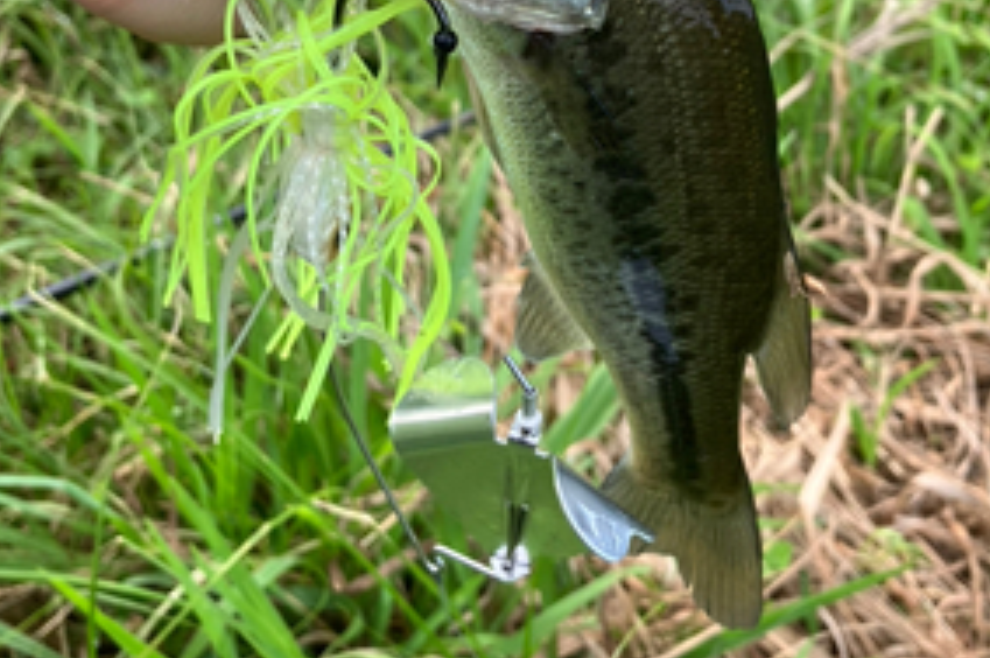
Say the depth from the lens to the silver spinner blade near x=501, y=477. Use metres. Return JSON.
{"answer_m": 0.246}
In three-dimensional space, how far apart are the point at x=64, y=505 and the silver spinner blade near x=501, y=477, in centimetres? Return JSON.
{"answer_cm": 15.3}
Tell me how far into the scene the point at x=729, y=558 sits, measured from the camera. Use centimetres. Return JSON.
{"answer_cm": 27.6}
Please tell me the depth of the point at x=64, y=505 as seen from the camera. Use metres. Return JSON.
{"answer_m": 0.339}
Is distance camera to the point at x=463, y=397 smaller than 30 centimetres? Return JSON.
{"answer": true}
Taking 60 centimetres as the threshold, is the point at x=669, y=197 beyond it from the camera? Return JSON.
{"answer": false}
